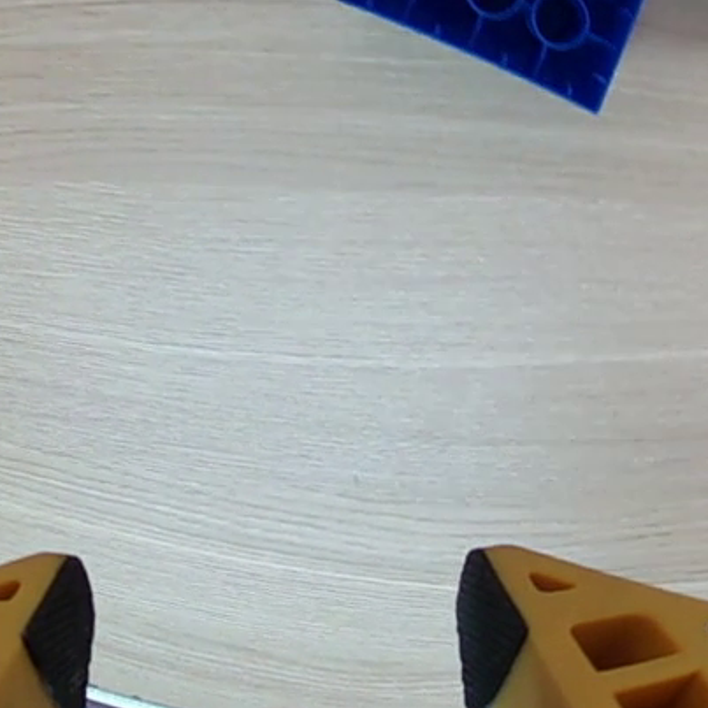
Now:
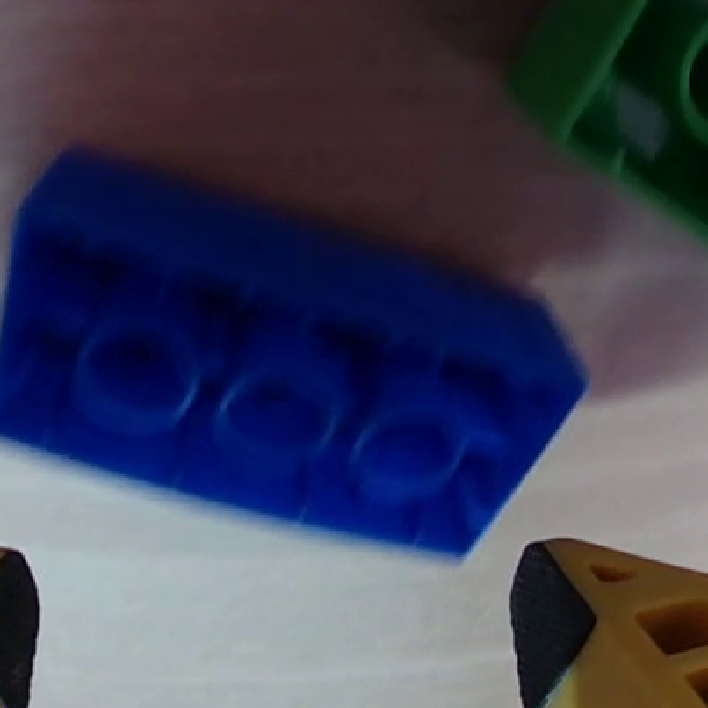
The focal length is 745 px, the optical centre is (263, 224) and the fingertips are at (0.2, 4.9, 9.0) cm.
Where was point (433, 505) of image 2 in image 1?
[575, 77]
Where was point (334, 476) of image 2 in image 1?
[521, 39]
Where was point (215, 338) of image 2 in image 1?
out of view
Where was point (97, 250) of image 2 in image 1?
out of view
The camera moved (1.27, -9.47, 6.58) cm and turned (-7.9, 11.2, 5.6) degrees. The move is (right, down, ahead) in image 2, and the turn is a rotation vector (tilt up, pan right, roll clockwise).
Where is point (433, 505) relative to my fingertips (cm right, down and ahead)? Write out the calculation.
Same point in image 1: (575, 77)
Lens distortion: too large to triangulate
Depth by eye ≈ 8.9 cm
Right of the camera ≈ 2.2 cm
Down from the camera ≈ 3.6 cm
Offset = (right, down, depth) - fingertips = (2.2, 3.6, 8.9) - (0.2, 4.9, 9.0) = (2.0, -1.3, -0.1) cm
Would the fingertips close on that exact spot? maybe
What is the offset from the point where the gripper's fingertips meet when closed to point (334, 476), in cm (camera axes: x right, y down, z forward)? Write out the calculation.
Same point in image 1: (521, 39)
Lens distortion: small
Without the rotation = (521, 39) rotated by (7.9, -11.2, -5.6) degrees = (350, -81)
Disparity in y = -81 - 476 = -557 px
Pixels from centre = -81 - 224 = -305 px
Depth = (focal length × move down - pixels from centre × move ahead) / disparity = (745 × (-9.47) - (-305) × 6.58) / (-557) = (-7055.15 - (-2006.9)) / (-557) = -5048.25 / (-557) = 9.1 cm
Right of the camera = (x - centre x) × depth / focal length = (334 - 263) × 9.1 / 745 = 0.9 cm
Down from the camera = (y - centre y) × depth / focal length = (476 - 224) × 9.1 / 745 = 3.1 cm
Offset = (right, down, depth) - fingertips = (0.9, 3.1, 9.1) - (0.2, 4.9, 9.0) = (0.7, -1.8, 0.1) cm
Would the fingertips close on that exact spot? maybe
